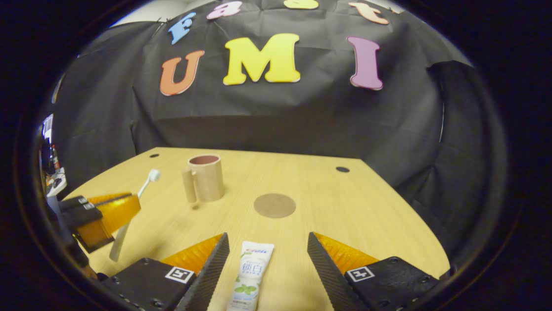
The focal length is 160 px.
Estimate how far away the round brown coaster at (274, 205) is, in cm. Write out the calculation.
Real size ≈ 9.2 cm
Edges: (253, 205), (296, 205)
Apparent size = 296 - 253 = 43 px
Depth = focal length · real size / apparent size = 160 · 9.2 / 43 = 34.2 cm
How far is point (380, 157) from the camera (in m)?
0.590
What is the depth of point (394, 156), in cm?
55.6
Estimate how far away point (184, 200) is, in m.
0.333
